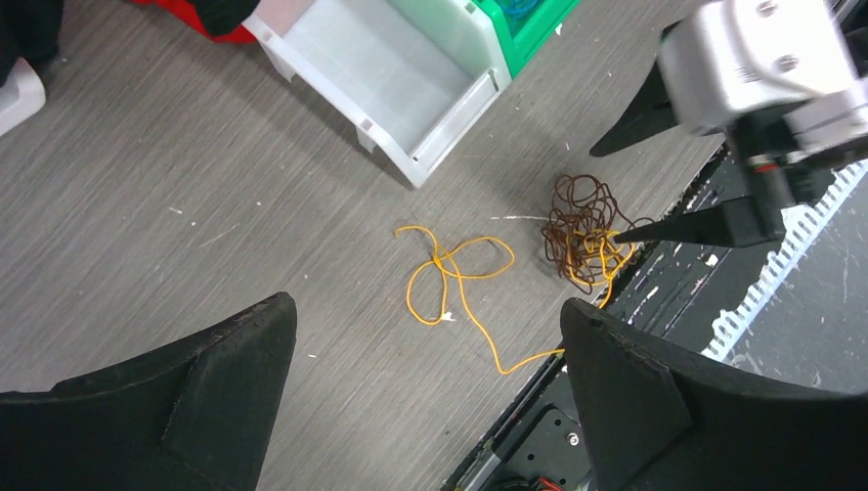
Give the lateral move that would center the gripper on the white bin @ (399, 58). Left: 2.7 cm.
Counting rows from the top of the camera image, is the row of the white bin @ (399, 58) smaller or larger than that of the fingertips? Smaller.
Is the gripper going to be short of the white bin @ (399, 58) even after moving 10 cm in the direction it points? Yes.
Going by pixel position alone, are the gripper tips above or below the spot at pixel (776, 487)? Above.
